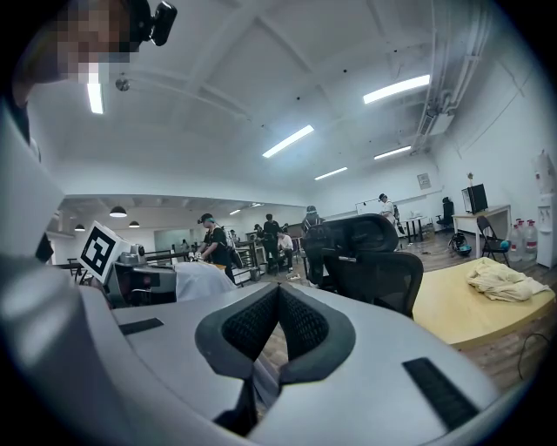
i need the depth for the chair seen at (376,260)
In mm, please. 413 mm
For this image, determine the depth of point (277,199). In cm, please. 519.2 cm
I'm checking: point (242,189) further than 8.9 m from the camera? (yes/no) No
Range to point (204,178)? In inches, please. 132.1 in
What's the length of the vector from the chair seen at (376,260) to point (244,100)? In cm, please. 324.4 cm
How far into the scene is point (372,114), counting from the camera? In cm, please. 237.5 cm
